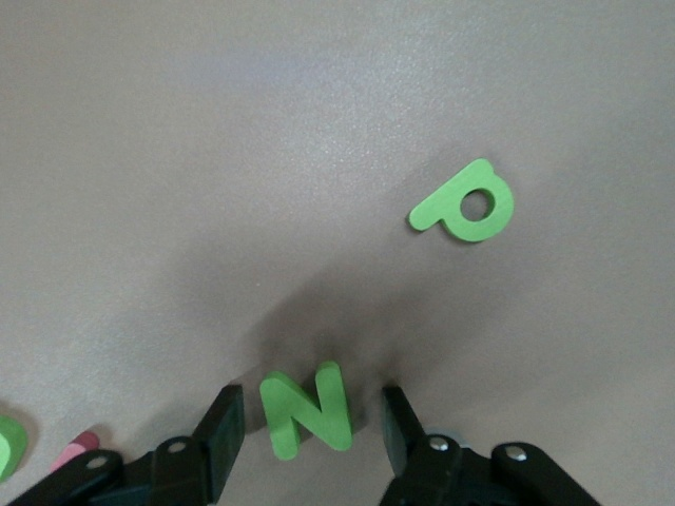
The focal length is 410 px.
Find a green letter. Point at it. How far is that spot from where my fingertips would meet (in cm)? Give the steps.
Where the fingertips would meet: pixel (312, 403), depth: about 16.4 cm
Green letter: pixel (289, 406), depth: about 14.5 cm
Ahead = object depth - fingertip depth = 14.5 - 16.4 = -1.9 cm
Right of the fingertips: about -0.7 cm
Down from the fingertips: about -0.6 cm
Distance = sqrt(ahead^2 + right^2 + down^2) = sqrt((-1.9)^2 + (-0.7)^2 + (-0.6)^2) = 2.1 cm
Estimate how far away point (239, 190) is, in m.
0.14
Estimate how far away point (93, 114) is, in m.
0.14
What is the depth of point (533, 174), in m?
0.14
